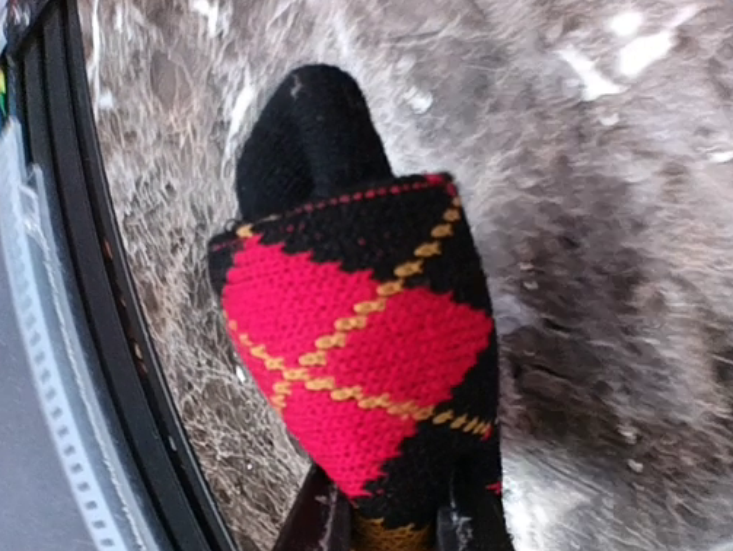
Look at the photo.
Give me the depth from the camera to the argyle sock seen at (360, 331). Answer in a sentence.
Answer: In this image, the depth of the argyle sock seen at (360, 331) is roughly 0.058 m.
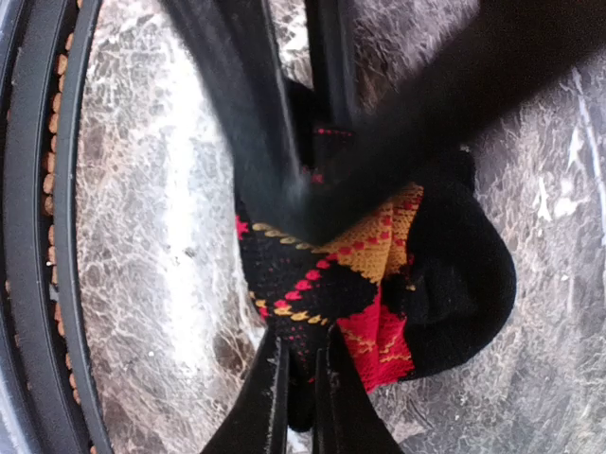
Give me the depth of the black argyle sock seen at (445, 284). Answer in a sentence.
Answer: In this image, the depth of the black argyle sock seen at (445, 284) is roughly 0.096 m.
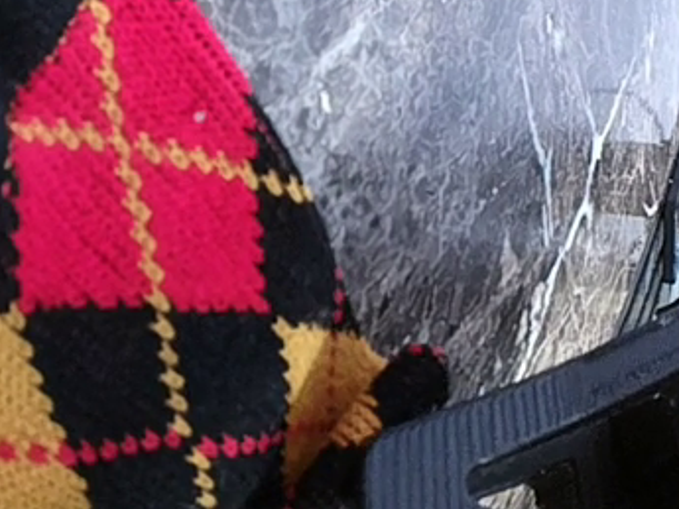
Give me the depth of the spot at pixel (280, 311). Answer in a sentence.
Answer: In this image, the depth of the spot at pixel (280, 311) is roughly 0.086 m.
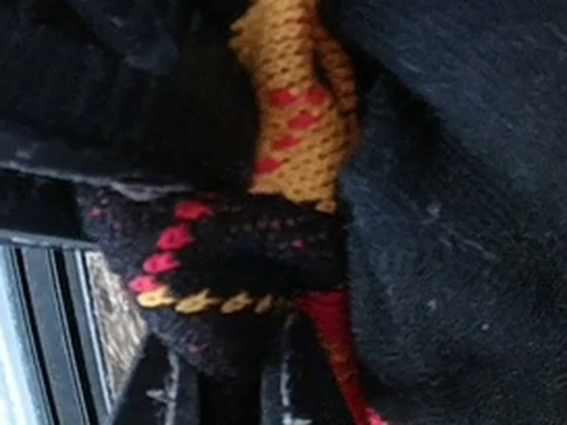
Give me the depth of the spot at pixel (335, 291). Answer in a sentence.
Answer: In this image, the depth of the spot at pixel (335, 291) is roughly 0.078 m.
